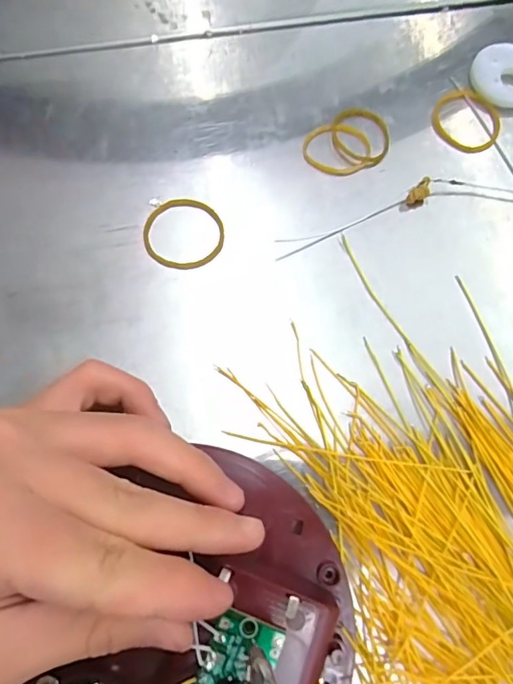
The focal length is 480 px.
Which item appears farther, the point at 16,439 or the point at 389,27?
the point at 389,27

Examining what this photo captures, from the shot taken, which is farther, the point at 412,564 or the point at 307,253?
the point at 307,253

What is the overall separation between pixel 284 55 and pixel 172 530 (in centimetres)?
24.0

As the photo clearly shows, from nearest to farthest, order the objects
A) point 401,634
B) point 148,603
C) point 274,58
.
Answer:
point 148,603, point 401,634, point 274,58

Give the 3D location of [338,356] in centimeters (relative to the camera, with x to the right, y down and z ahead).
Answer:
(3.5, 0.6, 20.0)

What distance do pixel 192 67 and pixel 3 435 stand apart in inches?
7.99

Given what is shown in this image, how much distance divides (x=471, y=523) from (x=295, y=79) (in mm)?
234

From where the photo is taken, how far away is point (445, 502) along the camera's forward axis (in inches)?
7.03

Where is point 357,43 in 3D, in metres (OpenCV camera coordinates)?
(0.053, -0.158, 0.253)

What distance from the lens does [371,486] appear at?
0.180 meters

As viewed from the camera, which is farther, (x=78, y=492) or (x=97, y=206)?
(x=97, y=206)

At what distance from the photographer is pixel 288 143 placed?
0.272 meters

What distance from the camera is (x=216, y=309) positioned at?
0.206 m

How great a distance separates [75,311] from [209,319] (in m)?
0.057

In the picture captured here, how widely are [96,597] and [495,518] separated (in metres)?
0.143

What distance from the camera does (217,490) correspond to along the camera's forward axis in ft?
0.526

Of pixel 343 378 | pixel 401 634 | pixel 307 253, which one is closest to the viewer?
pixel 401 634

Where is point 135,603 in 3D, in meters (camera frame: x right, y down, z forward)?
(-0.032, 0.069, 0.126)

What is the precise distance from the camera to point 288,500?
0.179 meters

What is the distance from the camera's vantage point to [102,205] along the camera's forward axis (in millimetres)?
261

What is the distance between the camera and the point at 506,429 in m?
0.191

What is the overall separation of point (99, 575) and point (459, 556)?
4.89 inches

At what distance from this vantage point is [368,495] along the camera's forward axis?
17.9 centimetres
